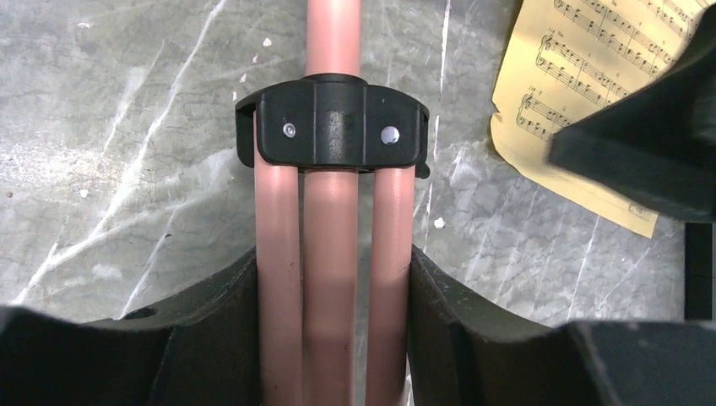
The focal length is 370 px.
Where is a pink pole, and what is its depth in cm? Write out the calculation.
Location: (274, 178)
Endpoints: (258, 276), (299, 275)
Span in the image = sqrt((299 - 258)^2 + (276 - 275)^2) = 41 px
Actual span: about 1.3 cm
Depth = focal length * actual span / span in the image = 370 * 1.3 / 41 = 11.7 cm
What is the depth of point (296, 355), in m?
0.12
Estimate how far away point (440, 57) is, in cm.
21.1
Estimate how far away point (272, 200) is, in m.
0.11
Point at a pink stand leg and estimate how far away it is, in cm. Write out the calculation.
Location: (391, 200)
Endpoints: (371, 285), (407, 287)
Span in the image = sqrt((407 - 371)^2 + (287 - 285)^2) = 36 px
Actual span: about 1.2 cm
Depth = focal length * actual span / span in the image = 370 * 1.2 / 36 = 12.3 cm
